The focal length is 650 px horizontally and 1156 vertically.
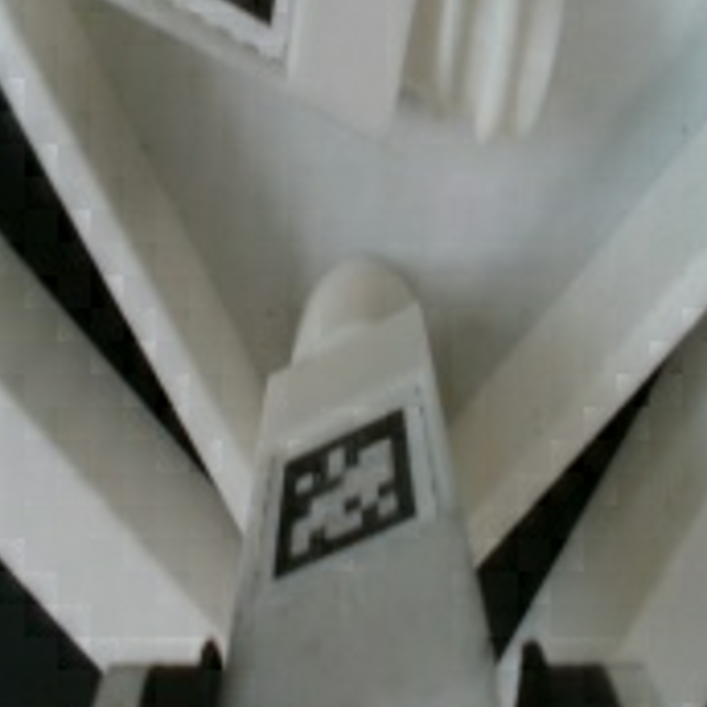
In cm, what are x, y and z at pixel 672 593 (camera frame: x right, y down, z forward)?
(6.5, 2.8, 13.6)

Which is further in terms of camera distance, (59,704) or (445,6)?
(59,704)

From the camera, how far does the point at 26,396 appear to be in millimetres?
131

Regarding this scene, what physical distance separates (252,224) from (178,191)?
0.059ft

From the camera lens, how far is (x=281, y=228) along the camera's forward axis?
126 mm

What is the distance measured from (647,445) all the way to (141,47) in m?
0.116

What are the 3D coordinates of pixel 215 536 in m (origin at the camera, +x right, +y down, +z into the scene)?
(-0.031, 0.023, 0.145)

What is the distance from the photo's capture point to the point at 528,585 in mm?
162

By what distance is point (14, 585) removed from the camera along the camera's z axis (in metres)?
0.166

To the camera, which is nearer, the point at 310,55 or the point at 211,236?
the point at 310,55

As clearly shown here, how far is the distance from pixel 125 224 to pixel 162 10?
27mm

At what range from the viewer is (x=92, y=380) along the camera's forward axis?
0.475 feet

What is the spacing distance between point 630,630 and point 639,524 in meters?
0.013

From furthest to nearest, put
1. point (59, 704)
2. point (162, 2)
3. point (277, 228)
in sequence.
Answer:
1. point (59, 704)
2. point (277, 228)
3. point (162, 2)

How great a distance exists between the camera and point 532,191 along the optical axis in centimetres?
12.3

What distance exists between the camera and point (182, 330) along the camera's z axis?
12.6 centimetres

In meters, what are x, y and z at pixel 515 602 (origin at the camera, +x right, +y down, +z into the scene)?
(0.040, 0.035, 0.163)

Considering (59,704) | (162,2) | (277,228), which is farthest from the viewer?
(59,704)

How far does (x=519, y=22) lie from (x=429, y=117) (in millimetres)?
18

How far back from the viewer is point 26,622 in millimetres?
168

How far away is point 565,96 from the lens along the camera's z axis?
13.0 centimetres

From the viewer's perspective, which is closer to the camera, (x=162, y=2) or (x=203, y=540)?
(x=162, y=2)
